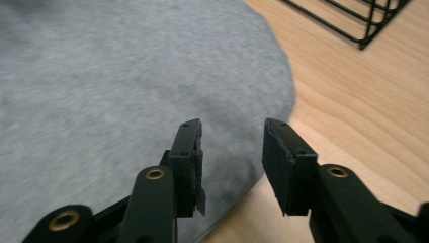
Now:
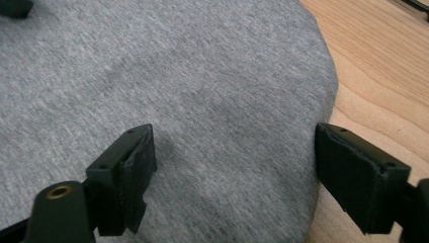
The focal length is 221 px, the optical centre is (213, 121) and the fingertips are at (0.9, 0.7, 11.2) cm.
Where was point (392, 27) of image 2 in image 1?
[336, 51]
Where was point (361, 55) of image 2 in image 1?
[317, 66]
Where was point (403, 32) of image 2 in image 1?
[344, 55]
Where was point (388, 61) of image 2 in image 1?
[334, 71]
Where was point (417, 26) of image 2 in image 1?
[353, 52]
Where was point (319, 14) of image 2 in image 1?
[287, 40]
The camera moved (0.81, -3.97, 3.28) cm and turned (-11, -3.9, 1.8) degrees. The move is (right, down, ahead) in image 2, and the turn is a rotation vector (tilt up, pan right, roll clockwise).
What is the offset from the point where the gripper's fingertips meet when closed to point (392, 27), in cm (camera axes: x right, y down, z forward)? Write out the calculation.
Same point in image 1: (336, 51)
Lens distortion: small
With the camera's turn undone = (336, 51) rotated by (11, 3.9, -1.8) degrees = (366, -9)
Shift in y = -9 - 27 = -36 px
Pixels from centre = -9 - 121 = -130 px
Depth = (focal length * move down - pixels from centre * move ahead) / shift = (221 * (-3.97) - (-130) * 3.28) / (-36) = (-877.37 - (-426.4)) / (-36) = -450.97 / (-36) = 12.5 cm
Right of the camera = (x - centre x) * depth / focal length = (392 - 213) * 12.5 / 221 = 10.1 cm
Down from the camera = (y - centre y) * depth / focal length = (27 - 121) * 12.5 / 221 = -5.3 cm
Offset = (right, down, depth) - fingertips = (10.1, -5.3, 12.5) - (0.9, 0.7, 11.2) = (9.2, -6.0, 1.3) cm
Between the fingers? no
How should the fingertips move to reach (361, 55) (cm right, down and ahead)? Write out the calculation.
Same point in image 1: (317, 66)
Lens distortion: small
With the camera's turn undone = (317, 66) rotated by (11, 3.9, -1.8) degrees = (342, 11)
Shift in y = 11 - 55 = -44 px
Pixels from centre = 11 - 121 = -110 px
Depth = (focal length * move down - pixels from centre * move ahead) / shift = (221 * (-3.97) - (-110) * 3.28) / (-44) = (-877.37 - (-360.8)) / (-44) = -516.57 / (-44) = 11.7 cm
Right of the camera = (x - centre x) * depth / focal length = (361 - 213) * 11.7 / 221 = 7.8 cm
Down from the camera = (y - centre y) * depth / focal length = (55 - 121) * 11.7 / 221 = -3.5 cm
Offset = (right, down, depth) - fingertips = (7.8, -3.5, 11.7) - (0.9, 0.7, 11.2) = (6.9, -4.2, 0.5) cm
Between the fingers? no
